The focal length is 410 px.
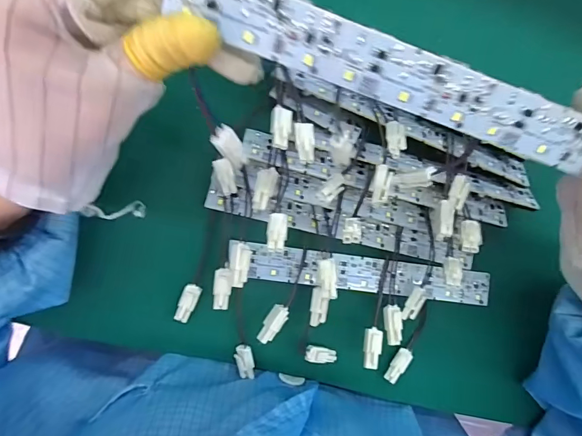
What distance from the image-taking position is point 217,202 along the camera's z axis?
277mm

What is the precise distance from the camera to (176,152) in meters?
0.31

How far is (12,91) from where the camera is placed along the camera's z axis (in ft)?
0.49

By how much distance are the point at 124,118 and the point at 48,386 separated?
20.2 cm

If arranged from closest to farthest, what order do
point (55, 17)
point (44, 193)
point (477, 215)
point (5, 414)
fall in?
point (55, 17), point (44, 193), point (5, 414), point (477, 215)

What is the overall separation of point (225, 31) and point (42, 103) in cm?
7.2

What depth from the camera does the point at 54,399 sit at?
273mm

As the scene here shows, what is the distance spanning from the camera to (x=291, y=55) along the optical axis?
0.512 feet

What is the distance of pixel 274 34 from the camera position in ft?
0.50

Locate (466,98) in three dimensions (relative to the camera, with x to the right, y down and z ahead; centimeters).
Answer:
(7.0, -4.8, 15.8)

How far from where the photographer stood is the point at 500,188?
287mm

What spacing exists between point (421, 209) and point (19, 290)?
245 millimetres

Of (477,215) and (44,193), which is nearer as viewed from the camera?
(44,193)

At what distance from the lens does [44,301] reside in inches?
9.25

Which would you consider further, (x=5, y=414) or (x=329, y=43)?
(x=5, y=414)

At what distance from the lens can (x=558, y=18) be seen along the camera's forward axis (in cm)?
31.4

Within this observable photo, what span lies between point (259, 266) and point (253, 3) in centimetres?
17.9

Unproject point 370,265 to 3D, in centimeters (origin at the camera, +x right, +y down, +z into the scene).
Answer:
(5.8, 3.4, 29.5)

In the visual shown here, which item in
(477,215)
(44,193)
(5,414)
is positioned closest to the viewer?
(44,193)

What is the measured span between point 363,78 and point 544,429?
1.083 ft

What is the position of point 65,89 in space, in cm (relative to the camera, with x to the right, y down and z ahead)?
(-8.1, -4.7, 15.2)

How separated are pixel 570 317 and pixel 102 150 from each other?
10.89 inches
